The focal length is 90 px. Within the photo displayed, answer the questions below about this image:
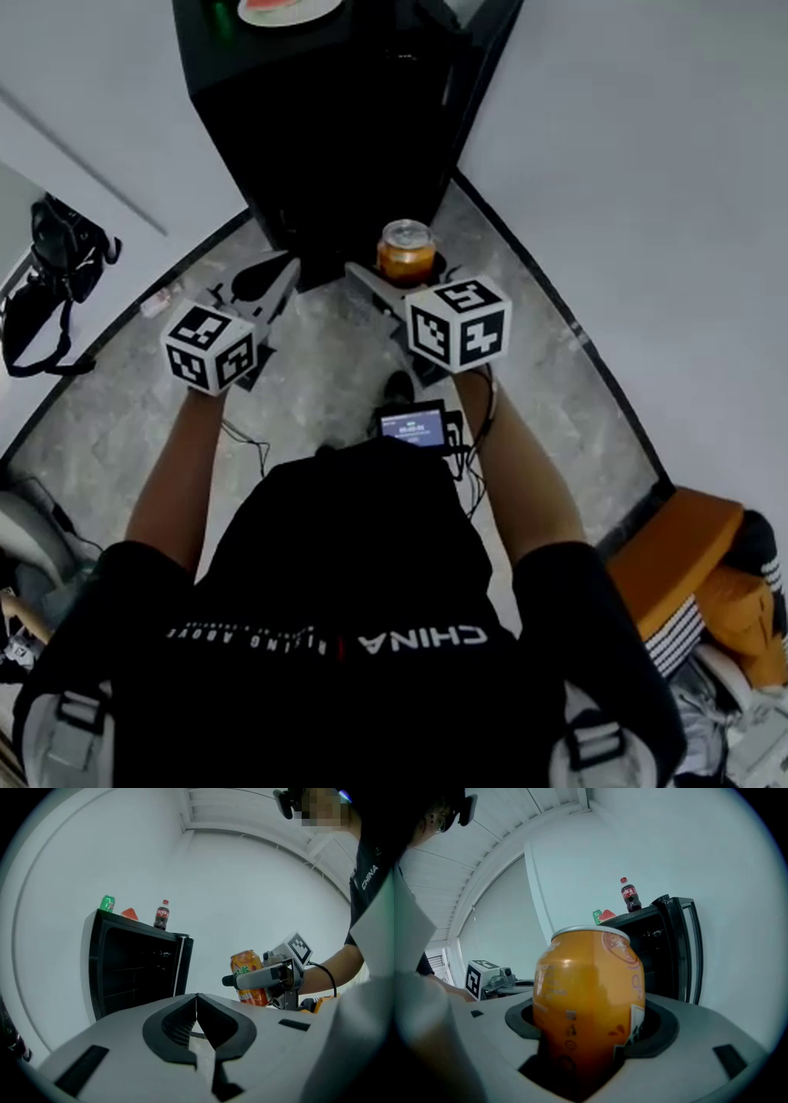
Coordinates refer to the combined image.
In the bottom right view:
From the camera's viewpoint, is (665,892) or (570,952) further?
(665,892)

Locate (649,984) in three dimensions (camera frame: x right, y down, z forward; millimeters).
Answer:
(439, 314, 601)

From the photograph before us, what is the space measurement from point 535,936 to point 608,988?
1.016 metres

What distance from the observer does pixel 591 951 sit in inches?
2.69

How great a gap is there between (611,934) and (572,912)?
2.426 ft

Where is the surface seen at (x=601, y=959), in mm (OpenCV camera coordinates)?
(8, 12, 67)

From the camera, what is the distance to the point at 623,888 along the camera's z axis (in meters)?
0.358

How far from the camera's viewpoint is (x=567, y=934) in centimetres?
7.9

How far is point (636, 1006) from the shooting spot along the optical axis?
0.063m

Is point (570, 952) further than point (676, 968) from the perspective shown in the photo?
No

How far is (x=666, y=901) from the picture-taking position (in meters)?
0.234

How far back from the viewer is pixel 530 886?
30.69 inches

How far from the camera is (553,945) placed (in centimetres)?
8.0

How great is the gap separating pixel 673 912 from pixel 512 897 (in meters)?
1.502

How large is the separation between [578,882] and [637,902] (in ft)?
1.953

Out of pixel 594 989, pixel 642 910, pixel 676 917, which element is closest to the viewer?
pixel 594 989

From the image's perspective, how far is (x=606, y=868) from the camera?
2.188ft
